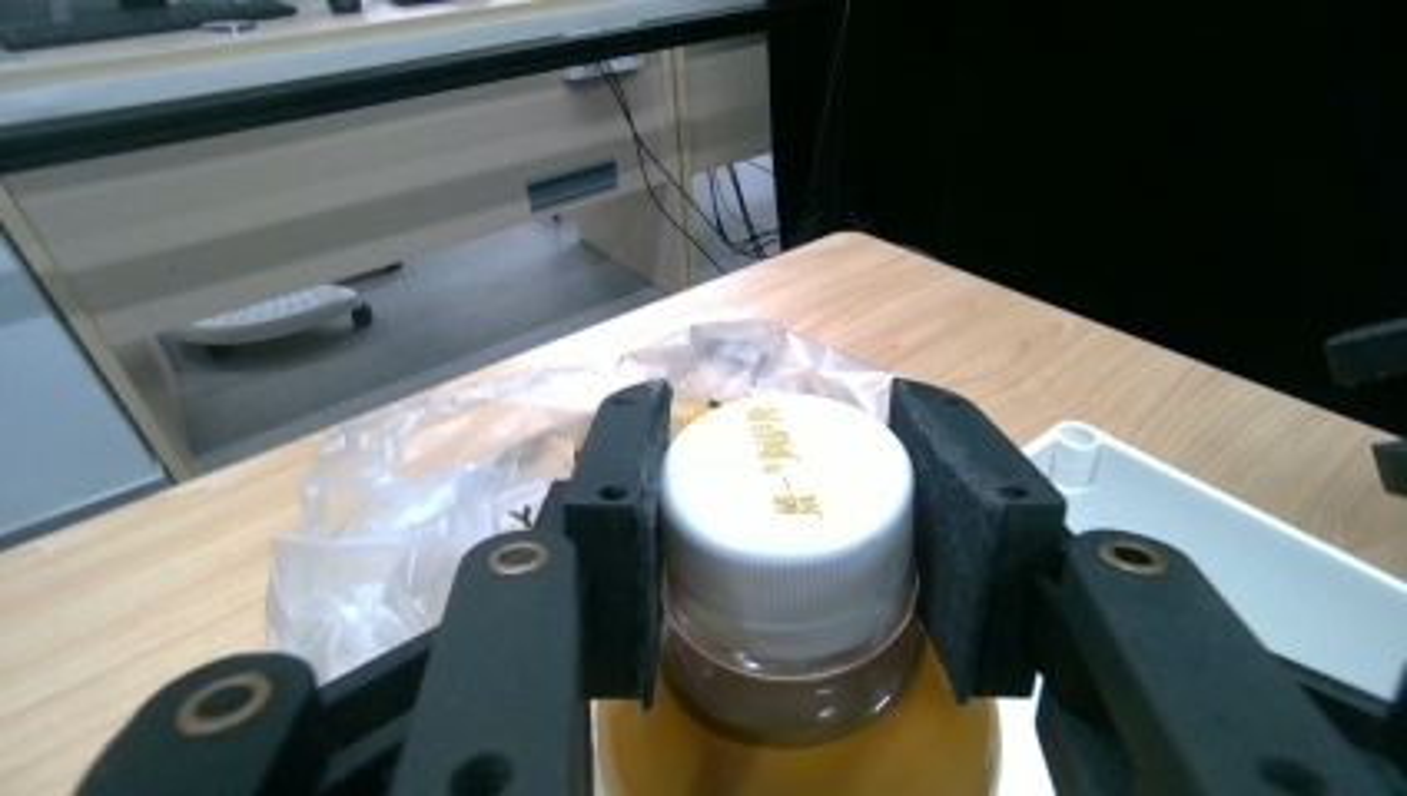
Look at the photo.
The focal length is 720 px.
[request] Tell me the width of the white cap in the real world.
[reply] approximately 3 centimetres
[request] What's the z-distance of the white cap from the camera?
[reply] approximately 9 centimetres
[request] what is distance of the bottle to the camera
[reply] approximately 8 centimetres
